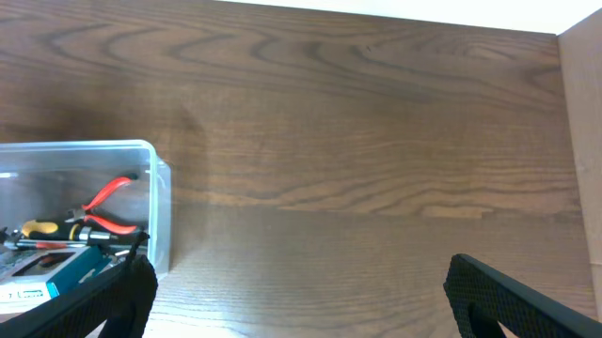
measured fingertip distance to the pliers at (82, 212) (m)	0.450
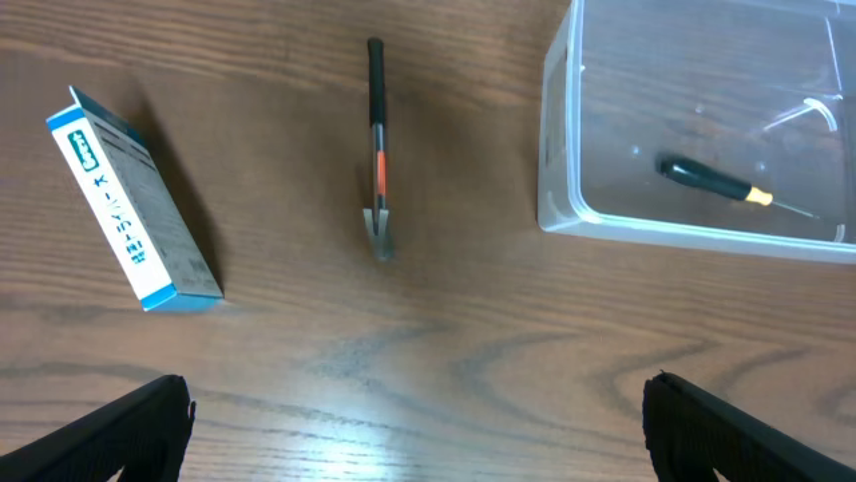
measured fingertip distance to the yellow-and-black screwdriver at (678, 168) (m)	0.357
